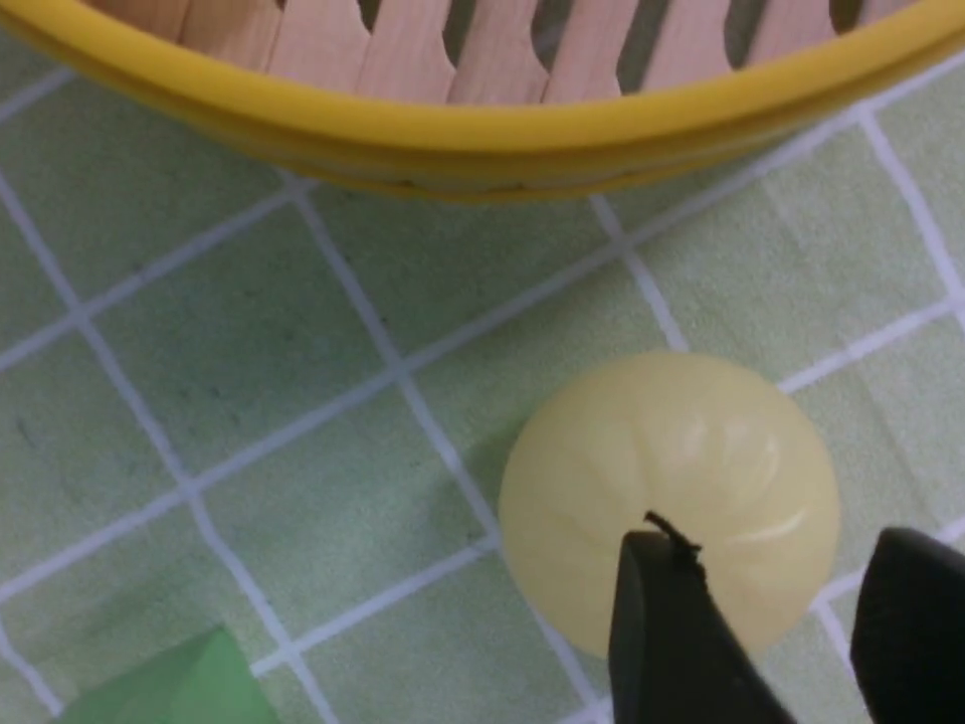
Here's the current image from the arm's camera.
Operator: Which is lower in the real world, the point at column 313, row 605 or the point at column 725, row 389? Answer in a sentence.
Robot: The one that's lower is the point at column 313, row 605.
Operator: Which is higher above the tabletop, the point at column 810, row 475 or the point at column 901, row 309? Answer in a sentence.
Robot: The one that's higher is the point at column 810, row 475.
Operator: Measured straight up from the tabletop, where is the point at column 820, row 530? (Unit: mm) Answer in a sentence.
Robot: Relative to the tabletop, the height of the point at column 820, row 530 is 31 mm.
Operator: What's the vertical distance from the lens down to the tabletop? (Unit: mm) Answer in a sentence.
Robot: The camera is 172 mm above the tabletop.
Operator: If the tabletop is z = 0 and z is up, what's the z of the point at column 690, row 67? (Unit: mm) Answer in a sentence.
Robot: The point at column 690, row 67 is 28 mm above the tabletop.
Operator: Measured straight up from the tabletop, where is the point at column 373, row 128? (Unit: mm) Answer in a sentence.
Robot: Measured up from the tabletop, the point at column 373, row 128 is at 64 mm.
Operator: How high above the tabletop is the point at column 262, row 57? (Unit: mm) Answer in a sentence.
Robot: The point at column 262, row 57 is 30 mm above the tabletop.
